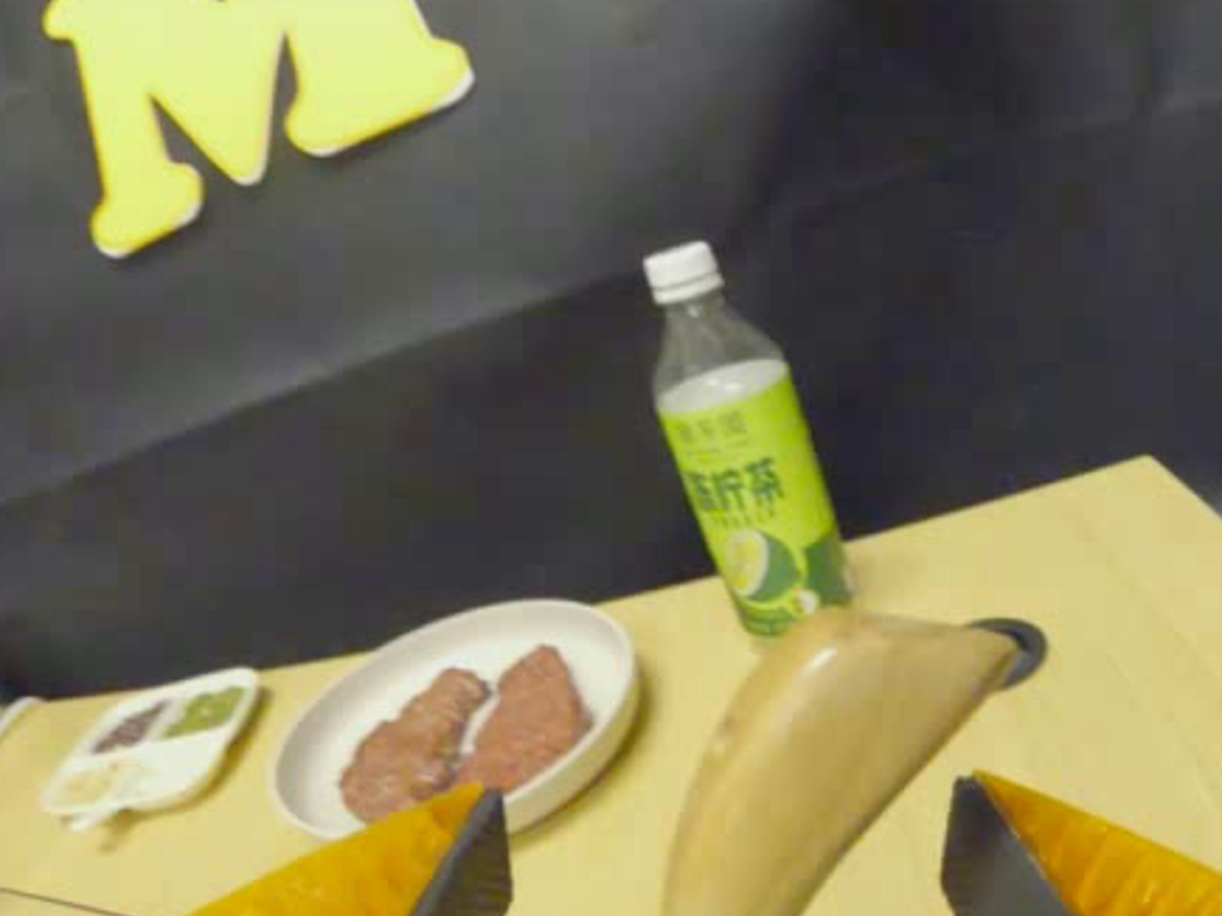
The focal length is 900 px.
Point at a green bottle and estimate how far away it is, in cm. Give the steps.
Location: (720, 369)
Endpoints: (675, 457), (803, 415)
Apparent size = √((803 - 675)² + (457 - 415)²) = 135 px
Actual size ≈ 6.2 cm
Distance from the camera = focal length × actual size / apparent size = 900 × 6.2 / 135 = 41.3 cm
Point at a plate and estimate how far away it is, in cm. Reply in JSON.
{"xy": [484, 636], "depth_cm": 51.5}
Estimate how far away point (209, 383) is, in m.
0.651
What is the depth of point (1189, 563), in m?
0.393
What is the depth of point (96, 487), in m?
0.671
